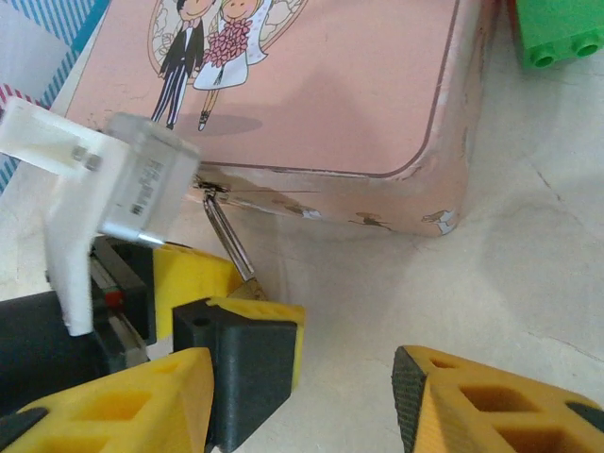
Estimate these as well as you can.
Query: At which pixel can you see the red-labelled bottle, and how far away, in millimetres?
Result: I'd need a view that shows the red-labelled bottle, and this one doesn't.
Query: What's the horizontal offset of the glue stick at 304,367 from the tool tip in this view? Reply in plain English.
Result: I can't spot any glue stick.
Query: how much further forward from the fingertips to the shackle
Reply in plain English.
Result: The remaining forward travel before the fingers are even with the shackle is 126 millimetres.
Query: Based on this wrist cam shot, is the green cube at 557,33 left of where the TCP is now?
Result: no
